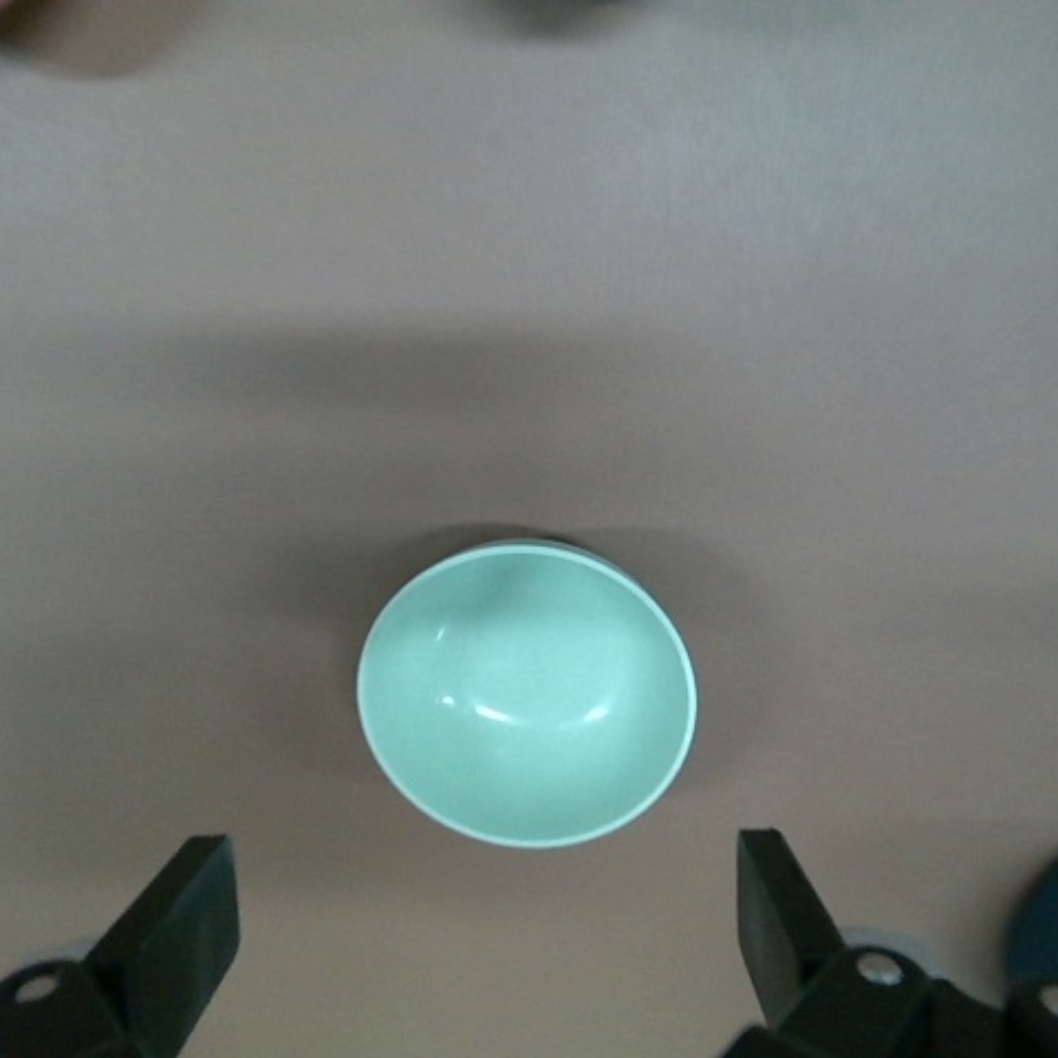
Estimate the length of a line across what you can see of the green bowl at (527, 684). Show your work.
Physical size ≈ 13.2 cm
Edge pixels: (418, 805), (637, 585)
Apparent size = √((637 - 418)² + (805 - 585)²) = 310 px
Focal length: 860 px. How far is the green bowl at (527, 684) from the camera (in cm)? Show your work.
Depth = focal length × physical size / apparent size = 860 × 13.2 / 310 = 36.6 cm
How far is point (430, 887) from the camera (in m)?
0.435
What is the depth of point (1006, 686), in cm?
37.6
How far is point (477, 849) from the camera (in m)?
0.426
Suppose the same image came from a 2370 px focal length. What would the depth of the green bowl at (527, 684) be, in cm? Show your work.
Depth = focal length × physical size / apparent size = 2370 × 13.2 / 310 = 100.9 cm
